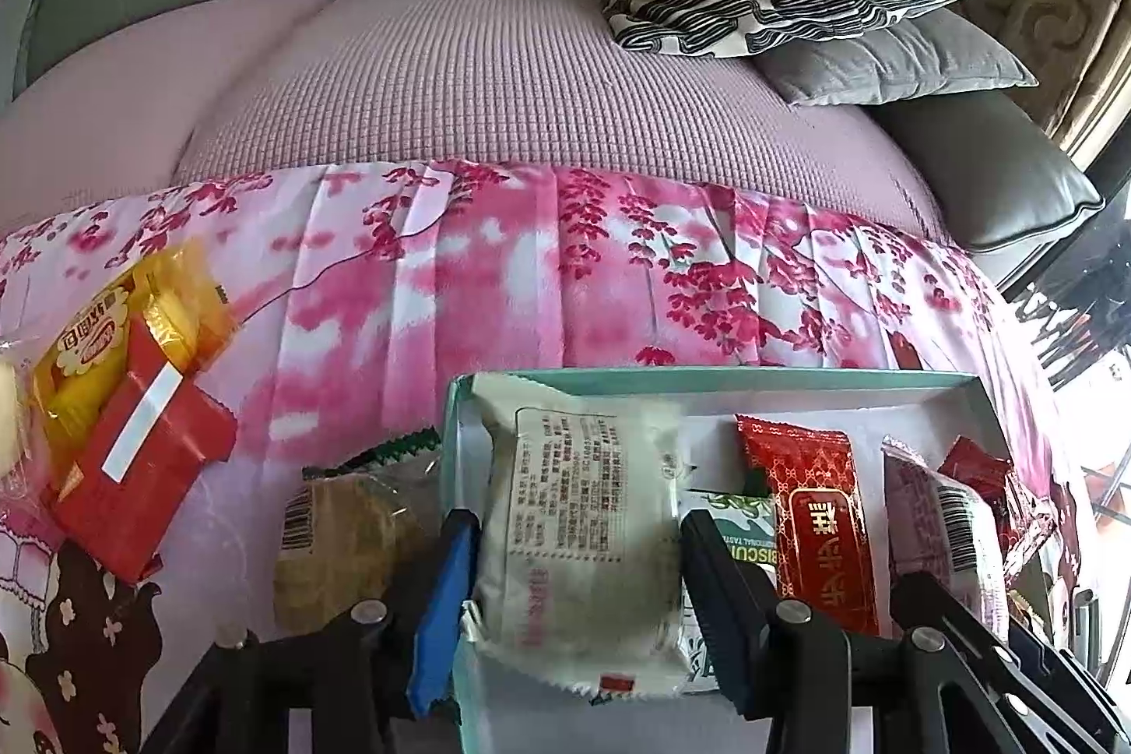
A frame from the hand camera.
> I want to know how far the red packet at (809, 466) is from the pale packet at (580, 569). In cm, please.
11.9 centimeters
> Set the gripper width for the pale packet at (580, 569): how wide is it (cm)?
4.6 centimeters
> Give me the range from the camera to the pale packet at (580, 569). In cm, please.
10.6 centimeters
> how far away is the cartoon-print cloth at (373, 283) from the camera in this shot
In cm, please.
18.6 centimeters
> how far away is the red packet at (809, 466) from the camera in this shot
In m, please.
0.178 meters
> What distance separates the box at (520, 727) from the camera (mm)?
121 millimeters
